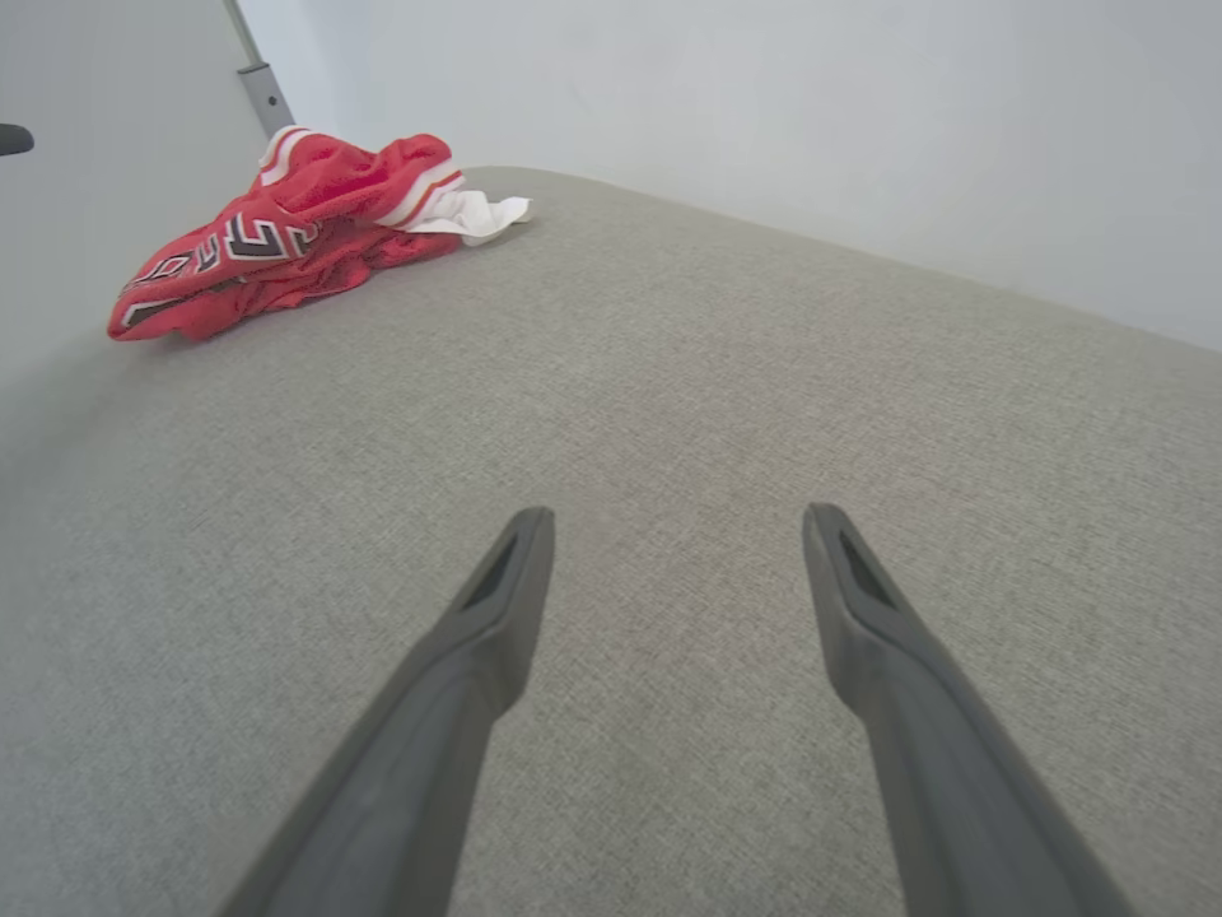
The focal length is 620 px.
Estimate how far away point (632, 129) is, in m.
0.617
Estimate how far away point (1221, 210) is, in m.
0.370
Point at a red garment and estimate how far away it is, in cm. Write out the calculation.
Position in the image: (297, 240)
Edge pixels: (143, 268), (453, 163)
Size in pixels = sqrt((453 - 143)^2 + (268 - 163)^2) = 327 px
True size ≈ 18.9 cm
Depth = focal length * true size / size in pixels = 620 * 18.9 / 327 = 35.8 cm
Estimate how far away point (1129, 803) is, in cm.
14.5
